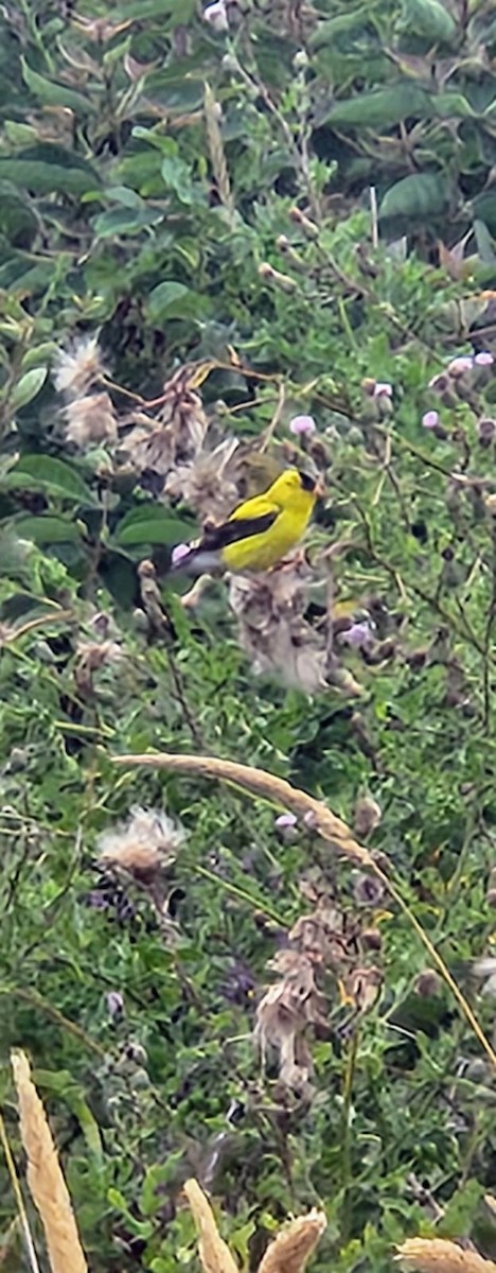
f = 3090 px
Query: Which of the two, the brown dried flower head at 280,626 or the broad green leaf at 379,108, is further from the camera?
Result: the broad green leaf
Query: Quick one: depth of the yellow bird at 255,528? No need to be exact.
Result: about 6 feet
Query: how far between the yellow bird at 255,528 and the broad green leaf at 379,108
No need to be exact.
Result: about 3 feet
